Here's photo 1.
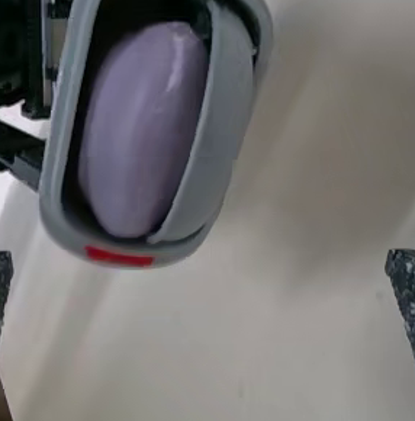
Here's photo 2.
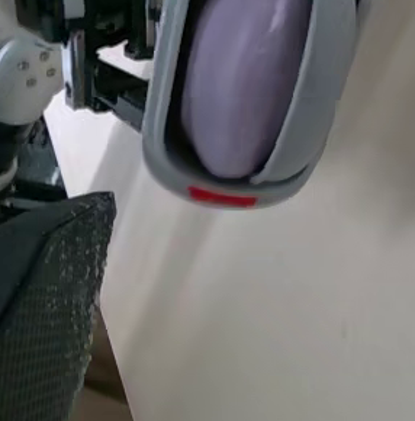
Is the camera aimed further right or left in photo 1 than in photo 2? right
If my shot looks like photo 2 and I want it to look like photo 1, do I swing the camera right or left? right
